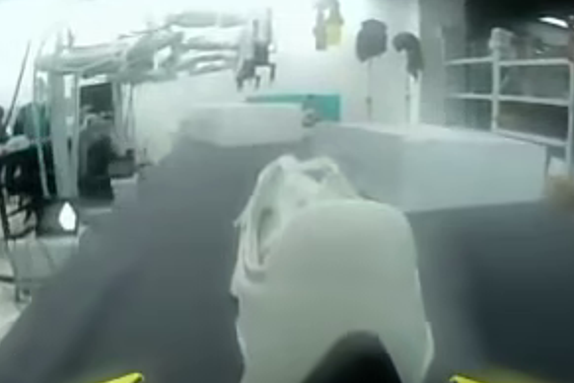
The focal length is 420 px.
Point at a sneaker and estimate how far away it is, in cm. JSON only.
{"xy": [320, 289], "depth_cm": 13.0}
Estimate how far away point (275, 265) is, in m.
0.134
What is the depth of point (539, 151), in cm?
60.4
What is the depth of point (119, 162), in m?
3.304
